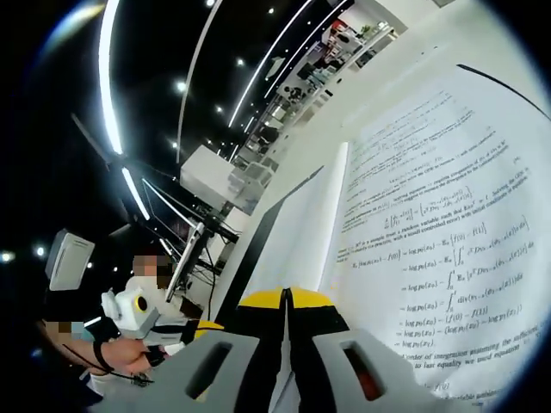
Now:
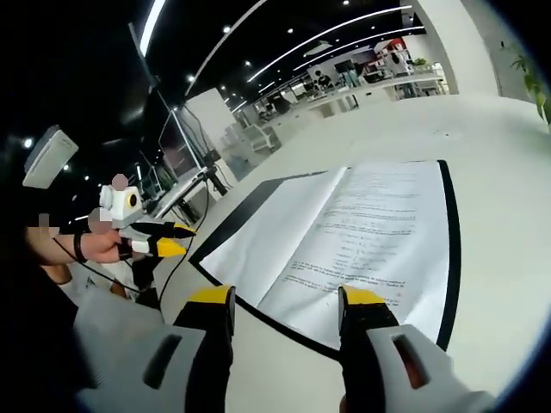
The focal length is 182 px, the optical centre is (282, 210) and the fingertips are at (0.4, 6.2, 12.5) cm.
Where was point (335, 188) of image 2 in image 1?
[345, 171]
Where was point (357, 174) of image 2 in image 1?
[366, 140]
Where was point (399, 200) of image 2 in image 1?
[451, 132]
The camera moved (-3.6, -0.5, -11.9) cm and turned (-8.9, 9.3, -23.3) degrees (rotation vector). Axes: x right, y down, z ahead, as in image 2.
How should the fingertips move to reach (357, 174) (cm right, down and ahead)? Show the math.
In image 1: (366, 140)
Lens distortion: noticeable, but triangulation still works here
With the camera's turn undone = (366, 140) rotated by (8.9, -9.3, 23.3) degrees = (362, 146)
Shift in y = 146 - 174 = -28 px
Pixels from centre = 146 - 210 = -64 px
Depth = (focal length * move down - pixels from centre * move ahead) / shift = (182 * (-0.5) - (-64) * (-11.9)) / (-28) = (-91 - 761.6) / (-28) = -852.6 / (-28) = 30.4 cm
Right of the camera ~ 13.6 cm
Down from the camera ~ -6.6 cm
Offset = (right, down, depth) - fingertips = (13.6, -6.6, 30.4) - (0.4, 6.2, 12.5) = (13.2, -12.8, 17.9) cm
Is that point where the fingertips would close? no
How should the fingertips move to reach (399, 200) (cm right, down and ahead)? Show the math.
In image 1: (451, 132)
Lens distortion: too large to triangulate
Depth by eye ~ 20.6 cm
Right of the camera ~ 15.5 cm
Down from the camera ~ -1.4 cm
Offset = (right, down, depth) - fingertips = (15.5, -1.4, 20.6) - (0.4, 6.2, 12.5) = (15.1, -7.6, 8.1) cm
Is that point where the fingertips would close? no
